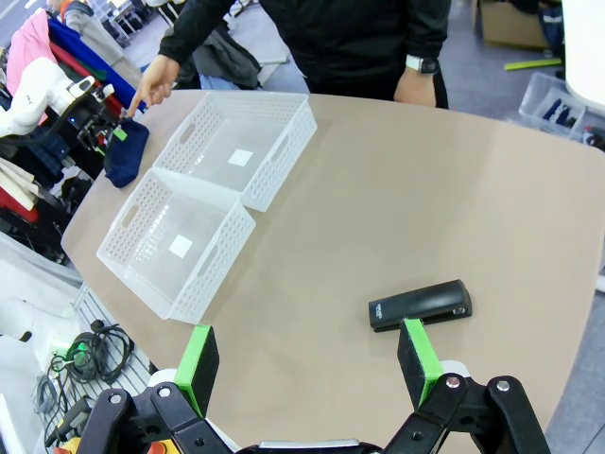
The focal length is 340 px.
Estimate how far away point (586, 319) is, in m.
0.291
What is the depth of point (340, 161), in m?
0.550
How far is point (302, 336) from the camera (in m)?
0.438
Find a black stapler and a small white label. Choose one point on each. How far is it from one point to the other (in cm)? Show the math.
Black stapler: at (444, 302), depth: about 33.7 cm
Small white label: at (181, 245), depth: about 61.3 cm
Gap across the image: about 37.9 cm
Depth gap = 61.3 - 33.7 = 27.6 cm
Distance = sqrt(gap across the image^2 + depth gap^2) = sqrt(37.9^2 + 27.6^2) = 46.9 cm
